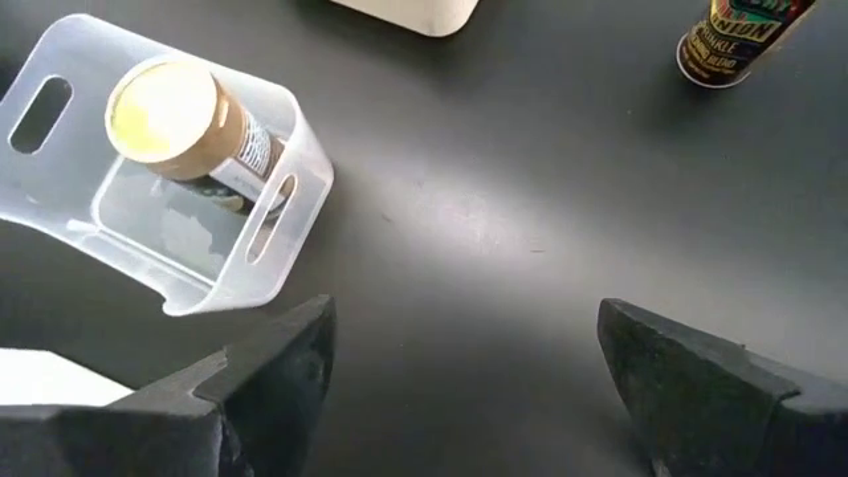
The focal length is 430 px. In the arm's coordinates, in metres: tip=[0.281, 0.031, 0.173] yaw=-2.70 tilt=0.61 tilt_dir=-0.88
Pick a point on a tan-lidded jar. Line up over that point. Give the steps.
Tan-lidded jar: at (171, 111)
Where the gripper would land: (490, 330)
Offset right in the image: about -0.150 m
Offset up in the image: about 0.103 m
Image right, in the arm's axes = (cos(yaw), sin(yaw)) = (cos(-2.70), sin(-2.70)) = (-0.904, -0.427)
Image up, in the arm's axes = (-sin(yaw), cos(yaw)) = (0.427, -0.904)
Move = offset right * image right + offset up * image up = -0.150 * (-0.904, -0.427) + 0.103 * (0.427, -0.904) = (0.180, -0.029) m
Target = tip + move = (0.281, 0.031) + (0.180, -0.029) = (0.461, 0.002) m
Distance to move = sqrt(0.180^2 + (-0.029)^2) = 0.182 m
Lined up before the move (within 0.02 m)? 0.182 >= 0.02, so no
